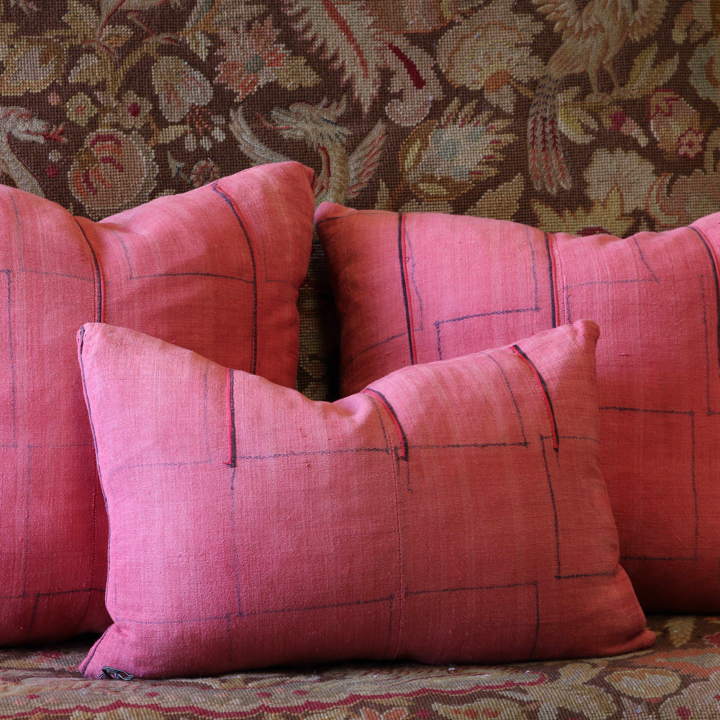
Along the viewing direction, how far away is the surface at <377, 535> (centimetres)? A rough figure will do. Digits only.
92
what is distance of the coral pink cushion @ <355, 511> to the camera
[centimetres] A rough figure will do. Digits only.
92
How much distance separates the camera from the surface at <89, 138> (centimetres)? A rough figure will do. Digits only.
125
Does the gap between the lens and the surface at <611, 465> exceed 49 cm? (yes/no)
Yes
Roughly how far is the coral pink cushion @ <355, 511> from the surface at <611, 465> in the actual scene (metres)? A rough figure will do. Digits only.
0.32
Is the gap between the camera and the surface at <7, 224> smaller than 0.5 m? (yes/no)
No
